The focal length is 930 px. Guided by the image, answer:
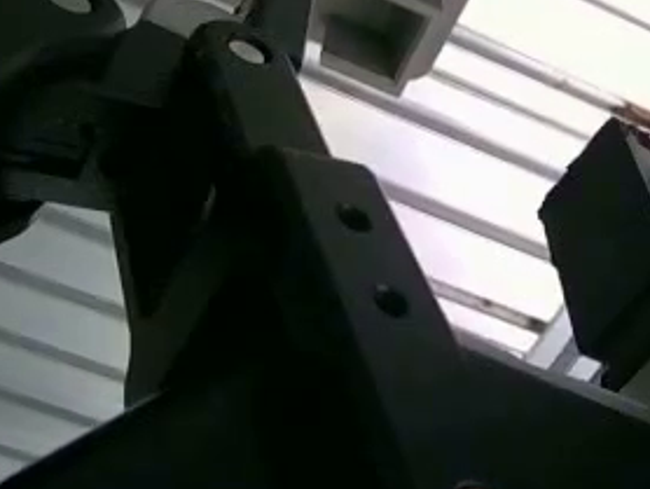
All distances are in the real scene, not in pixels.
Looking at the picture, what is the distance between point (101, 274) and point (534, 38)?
9.06 inches

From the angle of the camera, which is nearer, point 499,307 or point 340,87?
point 340,87

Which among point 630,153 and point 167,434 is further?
point 630,153

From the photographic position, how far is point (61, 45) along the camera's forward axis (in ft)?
0.320

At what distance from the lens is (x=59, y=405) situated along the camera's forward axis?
0.503 metres

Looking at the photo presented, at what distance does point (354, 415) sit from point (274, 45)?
0.188 ft

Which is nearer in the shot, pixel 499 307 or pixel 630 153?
pixel 630 153

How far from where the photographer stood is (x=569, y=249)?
14.0cm

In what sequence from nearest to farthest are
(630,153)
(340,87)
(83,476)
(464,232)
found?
(83,476)
(630,153)
(340,87)
(464,232)

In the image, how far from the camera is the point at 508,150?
0.399 meters

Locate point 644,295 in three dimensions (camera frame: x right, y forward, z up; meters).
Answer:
(0.042, 0.121, -0.007)

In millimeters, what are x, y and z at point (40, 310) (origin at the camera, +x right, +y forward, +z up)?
(-137, 466, -30)

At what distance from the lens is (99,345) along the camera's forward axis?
0.477 m

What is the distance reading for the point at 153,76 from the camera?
10.8cm

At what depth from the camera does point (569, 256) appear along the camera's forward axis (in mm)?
140

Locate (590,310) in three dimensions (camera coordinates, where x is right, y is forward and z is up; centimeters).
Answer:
(3.7, 12.9, -0.9)

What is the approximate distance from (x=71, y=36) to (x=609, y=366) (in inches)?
3.14

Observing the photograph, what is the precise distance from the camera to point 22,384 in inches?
19.50

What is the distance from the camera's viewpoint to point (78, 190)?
105 millimetres

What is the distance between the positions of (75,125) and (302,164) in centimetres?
2.9

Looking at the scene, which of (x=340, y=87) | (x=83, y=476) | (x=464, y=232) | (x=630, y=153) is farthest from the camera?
(x=464, y=232)

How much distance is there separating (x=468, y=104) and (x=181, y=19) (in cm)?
28.0

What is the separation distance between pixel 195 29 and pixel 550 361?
38.0cm
